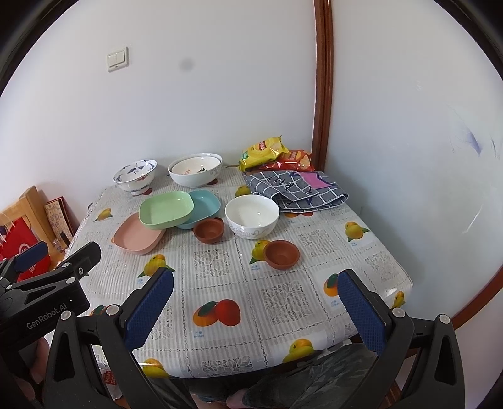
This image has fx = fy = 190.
**Considering the location of the white bowl near (252, 216), what displacement along the camera's left/right, up/down and forward/back would the brown bowl near (282, 254) need to reach it? In cm, please. Round it. Positive means right and up and forward. Return JSON.**
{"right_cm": -6, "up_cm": 8, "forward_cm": 9}

**If the brown bowl near (282, 254) stays put, which way does the green plate near (170, 209) go to reach it, right or left? Return JSON.**
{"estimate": "right"}

**Is the white bowl near (252, 216) too wide for fingers limited to a 8 cm opening? Return JSON.**
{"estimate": true}

**Along the camera's axes, how far is it from the brown bowl near (282, 254) to the blue plate near (207, 203) in each of left/right, up/down and forward/back? In cm, please. Round it. Use signs: + is right and up and forward. Return JSON.**
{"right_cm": -19, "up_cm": 11, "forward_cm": 15}

